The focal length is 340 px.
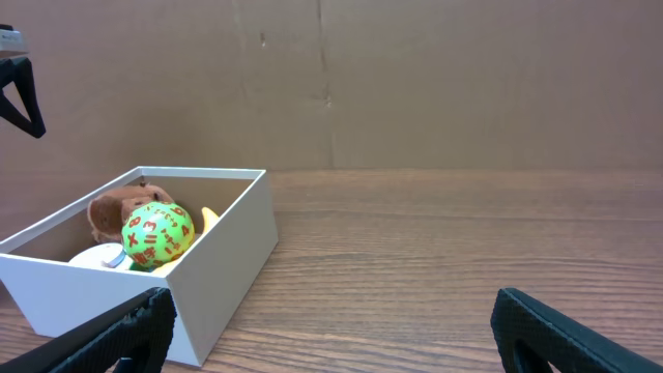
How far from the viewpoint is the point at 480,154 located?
59.0 centimetres

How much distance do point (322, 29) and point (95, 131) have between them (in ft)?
1.67

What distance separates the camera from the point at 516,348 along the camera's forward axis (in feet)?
0.27

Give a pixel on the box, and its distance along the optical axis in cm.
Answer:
(224, 258), 31.2 cm

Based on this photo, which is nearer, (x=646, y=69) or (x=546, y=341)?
(x=546, y=341)

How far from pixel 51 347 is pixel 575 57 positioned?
0.65 meters

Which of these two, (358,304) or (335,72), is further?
(335,72)

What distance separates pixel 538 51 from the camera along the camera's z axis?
0.51 meters

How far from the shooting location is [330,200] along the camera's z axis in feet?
1.76

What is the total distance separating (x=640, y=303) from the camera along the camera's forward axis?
0.31m

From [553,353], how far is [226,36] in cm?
61.1

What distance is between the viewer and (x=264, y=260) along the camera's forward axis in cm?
40.2

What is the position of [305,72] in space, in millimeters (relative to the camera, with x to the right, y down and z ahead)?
(-40, -192, 571)

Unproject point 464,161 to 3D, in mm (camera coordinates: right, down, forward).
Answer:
(243, -43, 600)

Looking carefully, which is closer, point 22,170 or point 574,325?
point 574,325

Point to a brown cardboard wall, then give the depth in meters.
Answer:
(415, 84), 0.554 meters

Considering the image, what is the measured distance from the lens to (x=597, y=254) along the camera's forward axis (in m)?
0.37

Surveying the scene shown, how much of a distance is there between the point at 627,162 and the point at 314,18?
57.0 cm

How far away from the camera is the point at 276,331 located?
1.032 feet
